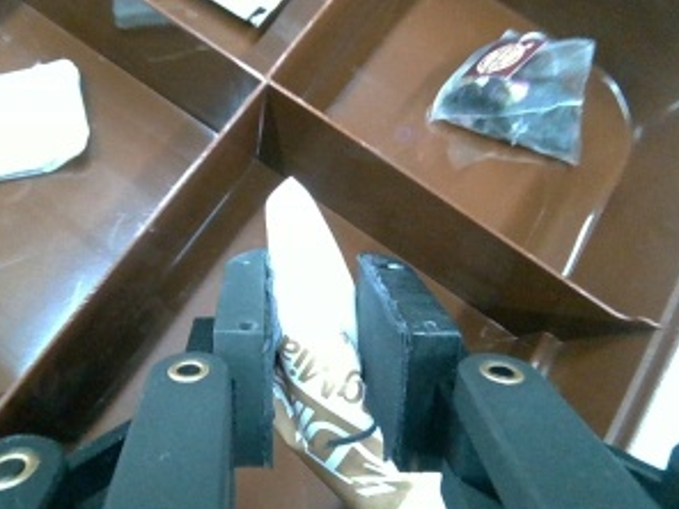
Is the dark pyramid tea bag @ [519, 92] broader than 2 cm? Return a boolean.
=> True
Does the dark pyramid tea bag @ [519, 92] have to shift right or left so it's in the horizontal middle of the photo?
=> Left.
